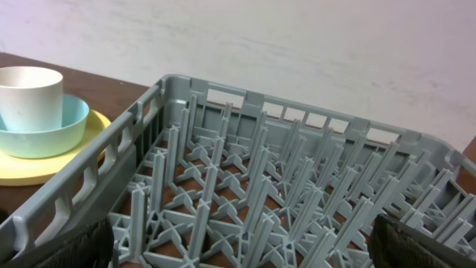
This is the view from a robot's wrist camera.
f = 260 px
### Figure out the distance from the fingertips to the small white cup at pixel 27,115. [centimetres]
Approx. 34.0 centimetres.

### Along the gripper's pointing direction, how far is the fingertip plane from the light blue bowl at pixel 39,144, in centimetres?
Approx. 20.4 centimetres.

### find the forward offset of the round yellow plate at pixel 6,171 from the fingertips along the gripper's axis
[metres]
Approx. 0.183 metres.

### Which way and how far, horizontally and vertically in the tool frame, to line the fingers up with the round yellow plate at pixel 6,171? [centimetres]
26.5 centimetres to the left / 8.3 centimetres down.

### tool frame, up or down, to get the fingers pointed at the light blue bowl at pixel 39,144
Down.

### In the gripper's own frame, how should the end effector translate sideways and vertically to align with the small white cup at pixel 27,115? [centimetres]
25.4 centimetres to the left / 2.9 centimetres down.

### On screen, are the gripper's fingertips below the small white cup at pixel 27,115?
Yes.

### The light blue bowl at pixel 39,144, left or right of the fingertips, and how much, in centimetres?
23.5 centimetres to the left.

